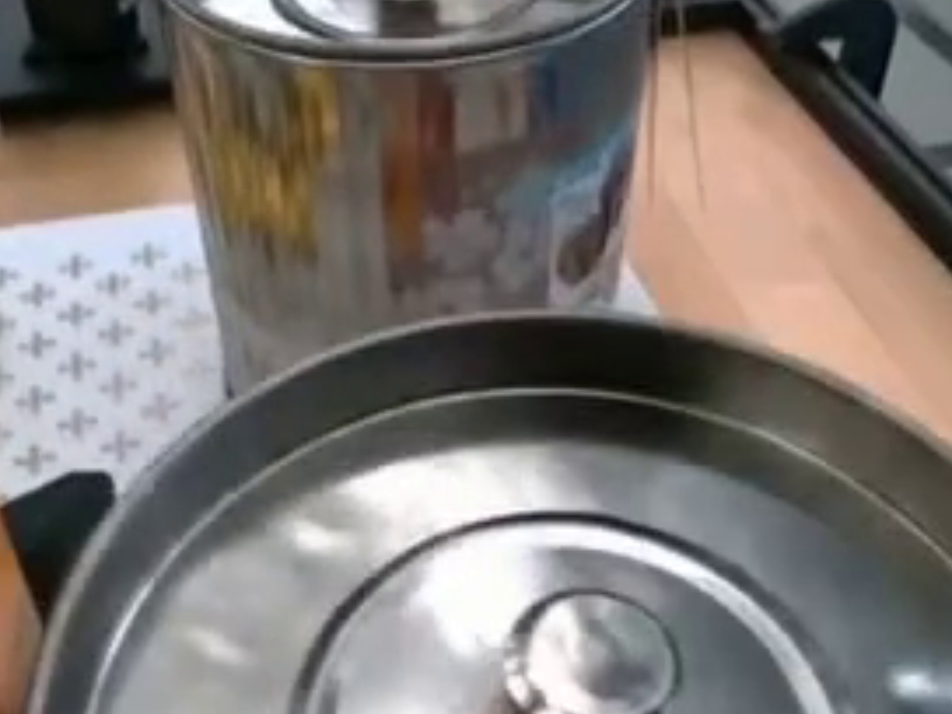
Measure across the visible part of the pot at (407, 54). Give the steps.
Actual size: about 6.8 cm
Edges: (188, 134), (649, 48)
Size in pixels = sqrt((649 - 188)^2 + (134 - 48)^2) = 469 px
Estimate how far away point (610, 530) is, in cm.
9.6
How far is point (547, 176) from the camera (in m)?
0.160
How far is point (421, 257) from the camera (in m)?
0.162
